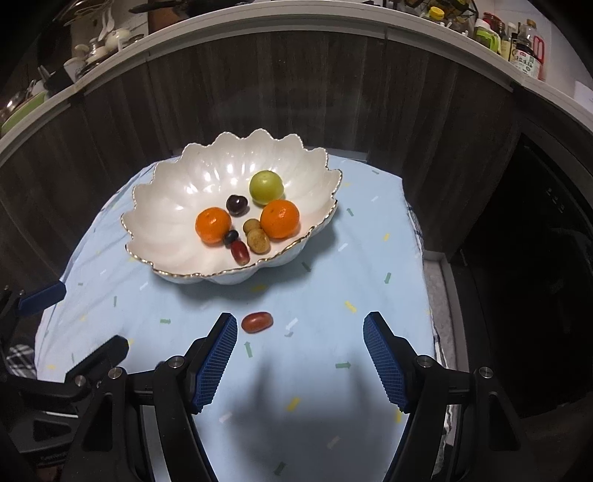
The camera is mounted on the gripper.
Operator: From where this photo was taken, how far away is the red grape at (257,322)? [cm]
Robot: 20.8
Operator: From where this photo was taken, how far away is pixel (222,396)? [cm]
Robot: 17.1
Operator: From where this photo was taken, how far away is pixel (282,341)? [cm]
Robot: 20.7
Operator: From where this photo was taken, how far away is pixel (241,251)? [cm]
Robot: 24.8
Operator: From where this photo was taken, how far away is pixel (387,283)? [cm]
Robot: 24.0
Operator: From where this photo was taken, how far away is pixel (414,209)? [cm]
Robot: 64.3
